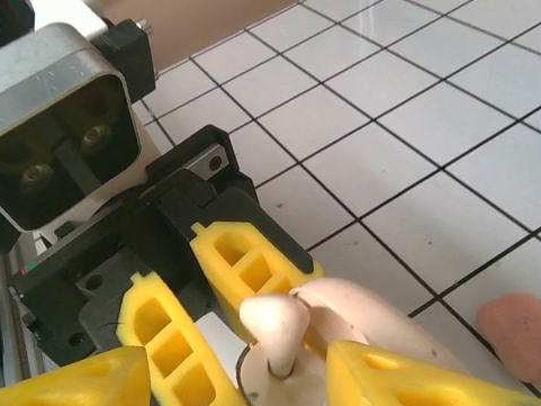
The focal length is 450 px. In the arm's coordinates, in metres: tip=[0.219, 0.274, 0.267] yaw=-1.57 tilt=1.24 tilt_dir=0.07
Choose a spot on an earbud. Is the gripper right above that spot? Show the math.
Earbud: pixel (277, 324)
Where the gripper would land: (253, 400)
Gap right in the picture ≈ 0.010 m
Gap up in the picture ≈ 0.010 m
Picture right, in the arm's axes = (cos(yaw), sin(yaw)) = (cos(-1.57), sin(-1.57)) = (0.001, -1.000)
Picture up, in the arm's axes = (-sin(yaw), cos(yaw)) = (1.000, 0.001)
Move = gap right × picture right + gap up × picture up = 0.010 × (0.001, -1.000) + 0.010 × (1.000, 0.001) = (0.010, -0.010) m
New position = tip + move = (0.219, 0.274) + (0.010, -0.010) = (0.229, 0.264) m
Distance to move = √(0.010² + (-0.010)²) = 0.014 m
Lined up (within 0.02 m)? 0.014 < 0.02, so yes
